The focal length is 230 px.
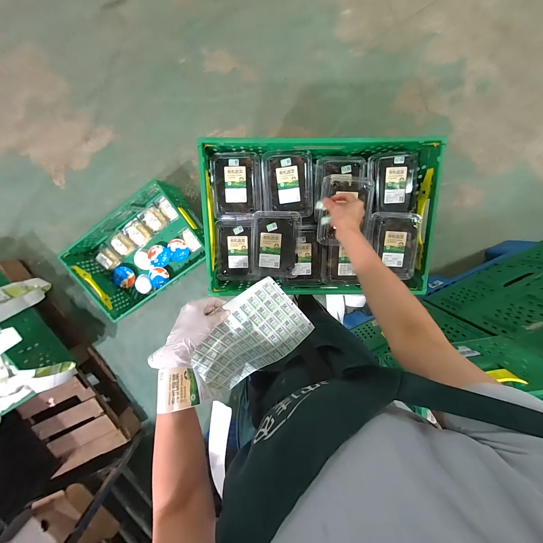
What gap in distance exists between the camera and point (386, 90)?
1.028 metres

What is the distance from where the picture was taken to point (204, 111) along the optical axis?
115.5 cm

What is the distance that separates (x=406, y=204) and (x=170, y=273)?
3.619 ft

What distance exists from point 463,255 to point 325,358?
48.39 inches

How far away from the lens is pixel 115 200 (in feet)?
4.134

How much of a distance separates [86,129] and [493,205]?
205.8 cm

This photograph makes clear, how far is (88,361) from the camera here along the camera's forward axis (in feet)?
4.284

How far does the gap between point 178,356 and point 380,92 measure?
4.352 ft

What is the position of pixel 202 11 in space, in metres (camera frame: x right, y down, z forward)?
(-0.293, -1.094, 0.966)

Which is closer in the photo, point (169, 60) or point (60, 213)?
point (169, 60)

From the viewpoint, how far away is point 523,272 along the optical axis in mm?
927

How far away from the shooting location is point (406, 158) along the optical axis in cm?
58.8

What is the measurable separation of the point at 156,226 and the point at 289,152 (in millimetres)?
832

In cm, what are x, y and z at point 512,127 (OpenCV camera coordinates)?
(110.2, -66.0, 105.0)

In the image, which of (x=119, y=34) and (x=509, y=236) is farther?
(x=509, y=236)

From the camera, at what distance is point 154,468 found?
1.037ft

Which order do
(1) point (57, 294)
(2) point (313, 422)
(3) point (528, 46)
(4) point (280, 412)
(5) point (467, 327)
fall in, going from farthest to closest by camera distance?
(1) point (57, 294)
(3) point (528, 46)
(5) point (467, 327)
(4) point (280, 412)
(2) point (313, 422)

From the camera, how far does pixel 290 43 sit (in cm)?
106.9

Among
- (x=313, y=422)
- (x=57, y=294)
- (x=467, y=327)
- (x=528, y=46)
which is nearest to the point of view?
(x=313, y=422)

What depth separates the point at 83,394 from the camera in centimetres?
119.9

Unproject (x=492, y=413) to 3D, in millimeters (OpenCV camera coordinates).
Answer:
(188, 121, 195)

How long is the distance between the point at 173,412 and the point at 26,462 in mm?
1620
